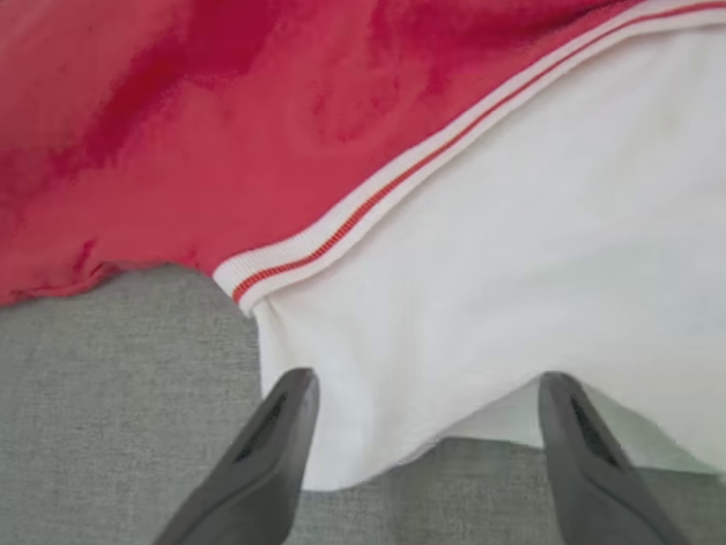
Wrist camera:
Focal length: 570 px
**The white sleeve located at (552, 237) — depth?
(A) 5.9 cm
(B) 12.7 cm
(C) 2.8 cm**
(B) 12.7 cm

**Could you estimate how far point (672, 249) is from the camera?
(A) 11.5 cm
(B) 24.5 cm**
(A) 11.5 cm

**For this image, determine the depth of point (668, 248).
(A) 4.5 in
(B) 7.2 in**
(A) 4.5 in

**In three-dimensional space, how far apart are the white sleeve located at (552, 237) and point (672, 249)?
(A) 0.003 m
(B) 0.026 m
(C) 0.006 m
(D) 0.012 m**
(B) 0.026 m

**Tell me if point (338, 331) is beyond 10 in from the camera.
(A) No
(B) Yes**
(A) No

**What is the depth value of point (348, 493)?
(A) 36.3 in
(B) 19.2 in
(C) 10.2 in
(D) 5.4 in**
(D) 5.4 in

